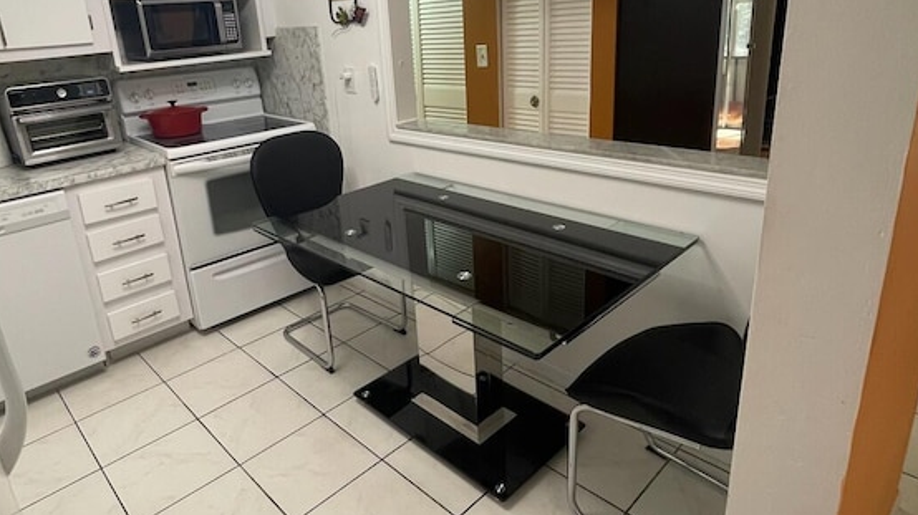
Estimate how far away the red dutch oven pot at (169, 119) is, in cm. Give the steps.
Edge pixels: (140, 116), (203, 116)
Real size ≈ 31.1 cm
Apparent size = 203 − 140 = 63 px
Focal length ≈ 560 px
Distance from the camera = focal length × real size / apparent size = 560 × 31.1 / 63 = 276.4 cm
